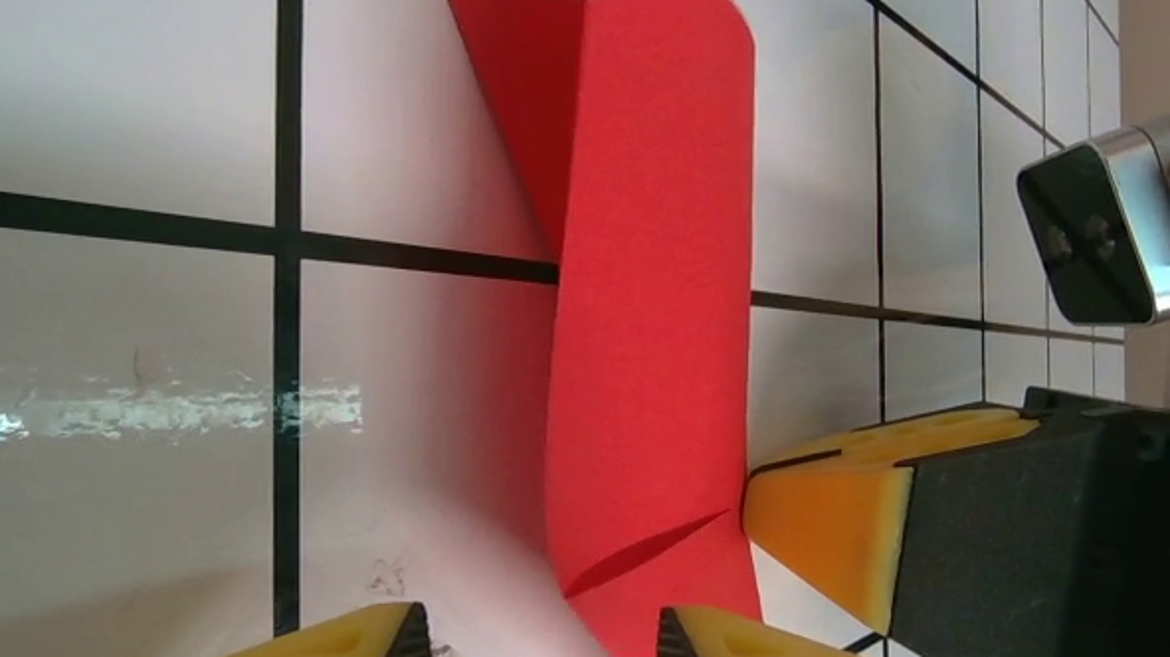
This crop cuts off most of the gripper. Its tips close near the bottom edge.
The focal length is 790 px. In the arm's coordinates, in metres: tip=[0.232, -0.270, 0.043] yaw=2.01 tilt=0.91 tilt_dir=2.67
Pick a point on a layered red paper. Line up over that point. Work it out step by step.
Layered red paper: pixel (648, 216)
Going straight down, the gripper lands at: (377, 588)
Error right in the picture ≈ 0.050 m
Error up in the picture ≈ 0.063 m
Picture right, in the arm's axes = (cos(yaw), sin(yaw)) = (cos(2.01), sin(2.01)) = (-0.425, 0.905)
Picture up, in the arm's axes = (-sin(yaw), cos(yaw)) = (-0.905, -0.425)
Move = error right × picture right + error up × picture up = 0.050 × (-0.425, 0.905) + 0.063 × (-0.905, -0.425) = (-0.078, 0.018) m
Goal = tip + move = (0.232, -0.270) + (-0.078, 0.018) = (0.154, -0.252) m
Length of the move = √((-0.078)² + 0.018²) = 0.080 m
Lined up to begin with (within 0.02 m)? 0.080 ≥ 0.02, so no
